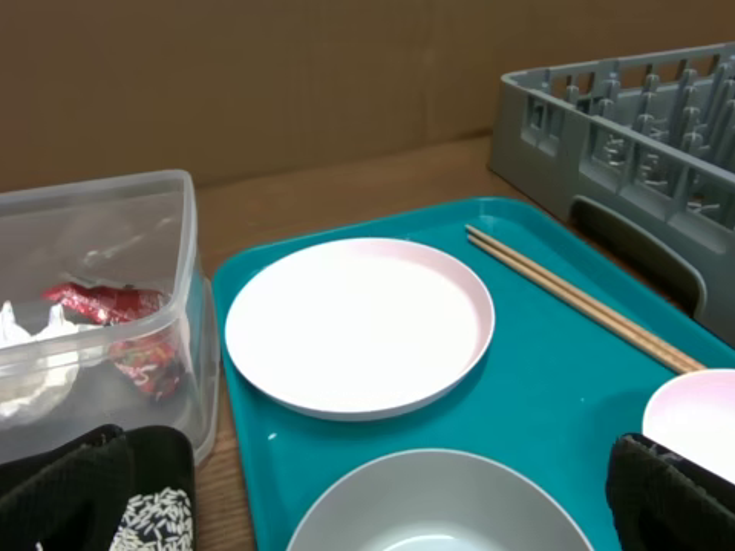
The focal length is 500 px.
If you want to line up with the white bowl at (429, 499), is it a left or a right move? Right
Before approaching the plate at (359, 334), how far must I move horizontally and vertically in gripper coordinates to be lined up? Left 0.009 m, then down 0.121 m
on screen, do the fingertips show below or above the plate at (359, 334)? Below
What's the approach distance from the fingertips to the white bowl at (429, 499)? 0.090 m
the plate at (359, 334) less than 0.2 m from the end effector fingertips No
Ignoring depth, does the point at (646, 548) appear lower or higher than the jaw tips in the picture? Lower
